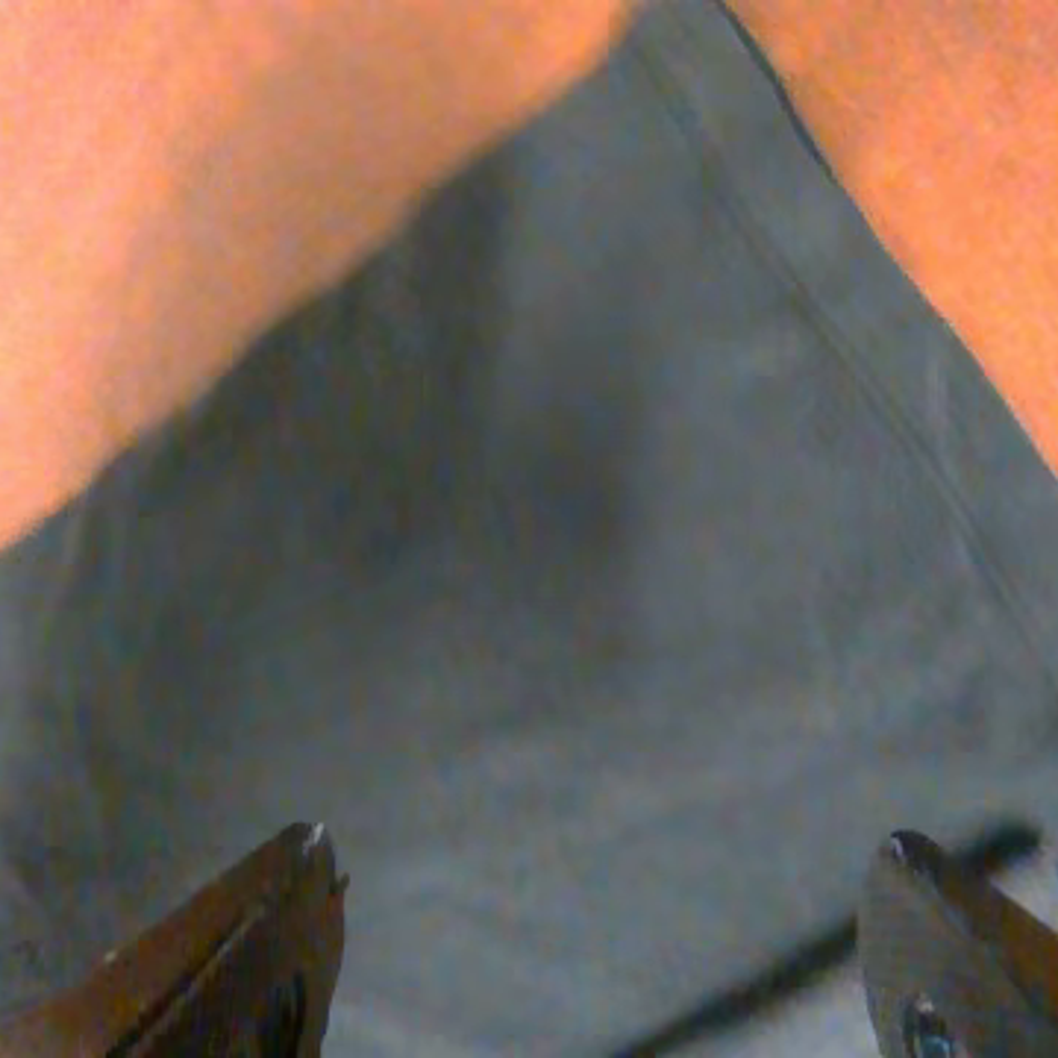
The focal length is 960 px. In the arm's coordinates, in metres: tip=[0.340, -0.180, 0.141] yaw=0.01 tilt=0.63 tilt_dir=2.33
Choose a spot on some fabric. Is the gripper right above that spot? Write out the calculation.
Fabric: pixel (592, 586)
Going straight down, the gripper lands at: (882, 681)
Error right in the image ≈ -0.079 m
Error up in the image ≈ 0.021 m
Image right, in the arm's axes = (cos(yaw), sin(yaw)) = (cos(0.01), sin(0.01)) = (1.000, 0.010)
Image up, in the arm's axes = (-sin(yaw), cos(yaw)) = (-0.010, 1.000)
Move = error right * image right + error up * image up = -0.079 * (1.000, 0.010) + 0.021 * (-0.010, 1.000) = (-0.079, 0.020) m
Goal = tip + move = (0.340, -0.180) + (-0.079, 0.020) = (0.261, -0.160) m
Distance to move = sqrt((-0.079)^2 + 0.020^2) = 0.081 m
Lined up (within 0.02 m)? 0.081 >= 0.02, so no
